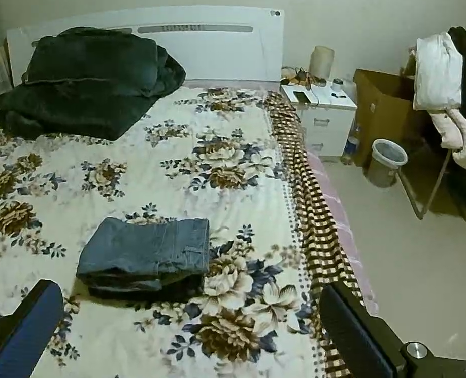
1. Let me know the depth of pixel (x=327, y=18). Roughly is fine.
1.7m.
2. Estimate the camera's range to the nightstand seen at (x=324, y=114). Roughly is fine.
1.8m.
3. Is it the case that pixel (x=157, y=182) is closer to the camera than pixel (x=263, y=327)? True or false?
False.
4. What's farther from the viewpoint: pixel (x=215, y=38) or pixel (x=22, y=264)?
Pixel (x=215, y=38).
5. What's the distance between pixel (x=22, y=264) and the nightstand seen at (x=324, y=114)? Roughly is fine.
1.7m.
